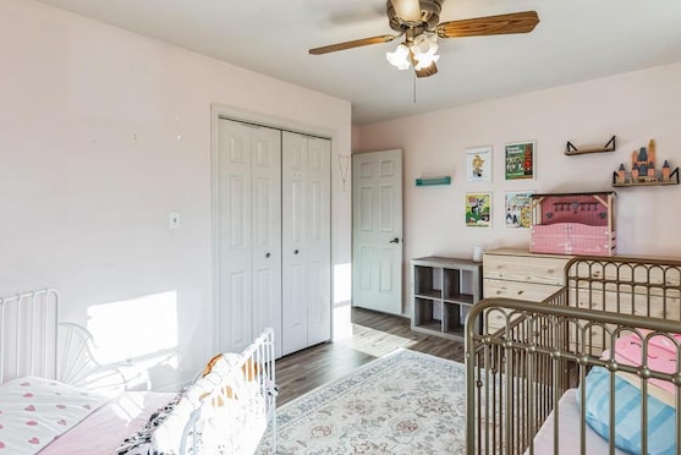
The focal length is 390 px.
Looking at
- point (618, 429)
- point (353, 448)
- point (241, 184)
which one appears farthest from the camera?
point (241, 184)

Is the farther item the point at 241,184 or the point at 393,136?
the point at 393,136

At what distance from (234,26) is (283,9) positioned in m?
0.39

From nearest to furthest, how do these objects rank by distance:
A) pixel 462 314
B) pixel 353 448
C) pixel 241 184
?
pixel 353 448 → pixel 241 184 → pixel 462 314

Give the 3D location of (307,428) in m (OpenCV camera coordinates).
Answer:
(-0.19, 1.21, 2.33)

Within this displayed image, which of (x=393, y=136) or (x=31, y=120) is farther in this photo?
(x=393, y=136)

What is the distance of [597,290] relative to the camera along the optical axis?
289 centimetres

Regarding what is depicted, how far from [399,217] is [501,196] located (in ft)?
3.97

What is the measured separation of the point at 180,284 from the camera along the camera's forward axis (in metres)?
2.83

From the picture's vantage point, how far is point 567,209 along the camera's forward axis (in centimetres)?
339

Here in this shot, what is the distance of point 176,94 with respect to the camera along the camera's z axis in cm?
280

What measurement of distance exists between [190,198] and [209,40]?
3.54 feet

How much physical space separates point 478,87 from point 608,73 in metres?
1.03

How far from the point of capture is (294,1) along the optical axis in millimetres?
2177

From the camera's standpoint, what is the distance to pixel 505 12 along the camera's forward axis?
223 centimetres

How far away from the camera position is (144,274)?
2.65m

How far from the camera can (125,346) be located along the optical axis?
2.56 meters

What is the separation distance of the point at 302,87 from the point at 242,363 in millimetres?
2670

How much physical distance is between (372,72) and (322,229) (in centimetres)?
150

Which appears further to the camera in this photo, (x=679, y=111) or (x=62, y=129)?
(x=679, y=111)

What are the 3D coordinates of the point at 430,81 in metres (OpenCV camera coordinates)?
(0.80, -1.28, 3.40)

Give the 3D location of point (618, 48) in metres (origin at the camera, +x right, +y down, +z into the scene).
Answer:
(1.95, -1.26, 2.67)

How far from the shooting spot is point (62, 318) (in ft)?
7.65
